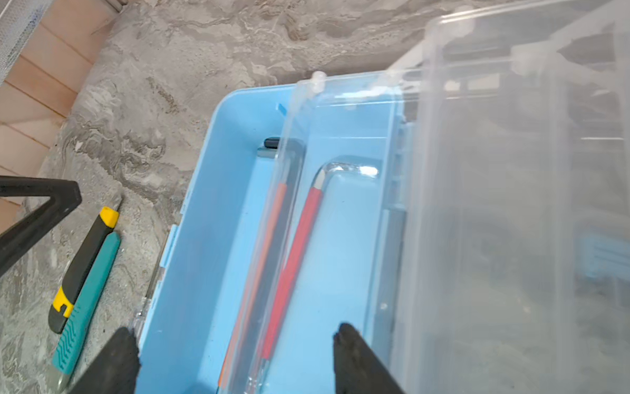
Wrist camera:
Relative to the camera, the spot at x=176, y=382 is deeper than the spot at x=573, y=8 by 12.3 centimeters.
For the spot at x=338, y=32 versus the spot at x=11, y=151, the deeper object is the spot at x=11, y=151.
Measured from the camera, the spot at x=168, y=64 sits behind the spot at x=190, y=160 by 8.8 centimeters.
